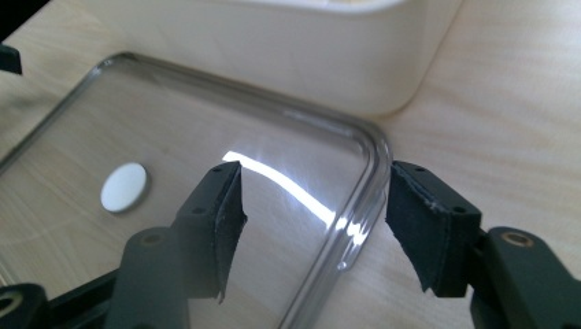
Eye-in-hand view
Q1. What's the z-distance of the box at column 308, row 55 from the camera?
(A) 14.8 centimetres
(B) 10.5 centimetres
A1. A

Q2. How far is it from the box at column 308, row 55 over to pixel column 141, row 30?
(A) 15.6 centimetres
(B) 10.0 centimetres
(C) 6.5 centimetres
A2. A

Q3. Estimate depth: pixel column 233, row 111.
(A) 14.7 centimetres
(B) 21.0 centimetres
A3. B

